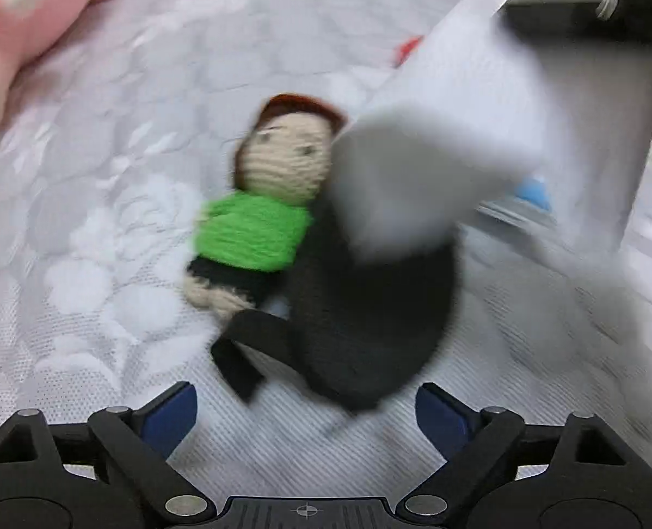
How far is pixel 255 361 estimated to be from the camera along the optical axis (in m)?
0.201

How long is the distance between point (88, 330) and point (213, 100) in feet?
0.701

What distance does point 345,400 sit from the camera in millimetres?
185

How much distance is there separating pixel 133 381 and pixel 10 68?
0.351 m

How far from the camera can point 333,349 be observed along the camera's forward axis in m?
0.172

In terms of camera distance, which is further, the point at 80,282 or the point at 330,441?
the point at 80,282

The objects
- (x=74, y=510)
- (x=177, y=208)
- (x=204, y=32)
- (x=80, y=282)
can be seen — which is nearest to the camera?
(x=74, y=510)

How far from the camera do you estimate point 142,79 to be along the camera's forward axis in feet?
1.104

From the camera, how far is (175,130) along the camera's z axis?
0.295 m

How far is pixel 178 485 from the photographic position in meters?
0.064

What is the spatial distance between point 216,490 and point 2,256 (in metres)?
0.224

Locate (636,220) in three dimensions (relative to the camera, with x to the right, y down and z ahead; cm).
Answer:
(27.3, -4.3, 28.0)

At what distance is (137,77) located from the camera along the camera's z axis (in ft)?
1.110

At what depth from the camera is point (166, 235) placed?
0.243 m

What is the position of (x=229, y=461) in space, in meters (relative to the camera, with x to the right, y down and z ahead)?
(-0.047, 0.096, 0.178)

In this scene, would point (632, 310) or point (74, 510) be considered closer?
point (74, 510)

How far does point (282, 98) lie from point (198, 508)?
0.214 meters

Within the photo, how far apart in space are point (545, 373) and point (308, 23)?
41.0 cm

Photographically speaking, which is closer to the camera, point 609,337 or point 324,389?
point 324,389

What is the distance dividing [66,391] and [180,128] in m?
0.213

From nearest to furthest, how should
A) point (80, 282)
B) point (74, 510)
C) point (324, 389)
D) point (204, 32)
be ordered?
point (74, 510), point (324, 389), point (80, 282), point (204, 32)

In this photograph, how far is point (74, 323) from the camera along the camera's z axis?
0.208 m

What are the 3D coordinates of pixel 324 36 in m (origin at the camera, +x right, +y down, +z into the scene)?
(0.001, -0.241, 0.383)
